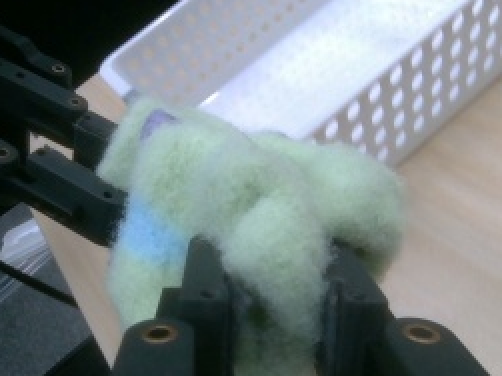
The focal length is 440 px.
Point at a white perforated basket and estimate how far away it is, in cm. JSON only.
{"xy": [349, 69], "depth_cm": 34.5}
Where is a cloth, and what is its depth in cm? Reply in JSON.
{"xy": [273, 195], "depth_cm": 8.4}
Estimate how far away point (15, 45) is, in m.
0.18
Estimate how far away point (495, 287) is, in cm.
21.0
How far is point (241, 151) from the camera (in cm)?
8.9
